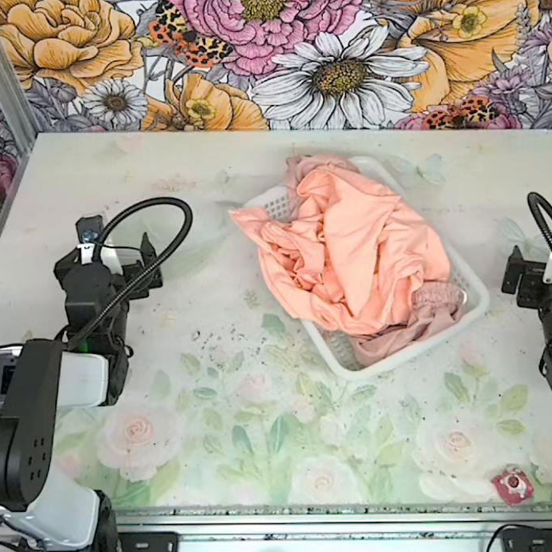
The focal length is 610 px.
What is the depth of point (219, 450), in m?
0.85
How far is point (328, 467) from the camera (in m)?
0.84
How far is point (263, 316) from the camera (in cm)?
97.7
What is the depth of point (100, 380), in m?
0.68
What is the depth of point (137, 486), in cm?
81.8
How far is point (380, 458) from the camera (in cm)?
84.1
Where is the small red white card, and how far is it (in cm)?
(513, 485), 76.4 cm
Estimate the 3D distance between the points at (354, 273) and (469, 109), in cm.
53.6
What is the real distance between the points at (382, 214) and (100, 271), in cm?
41.1
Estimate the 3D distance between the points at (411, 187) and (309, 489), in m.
0.56
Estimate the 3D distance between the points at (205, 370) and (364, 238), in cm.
31.3
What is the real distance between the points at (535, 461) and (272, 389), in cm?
37.9
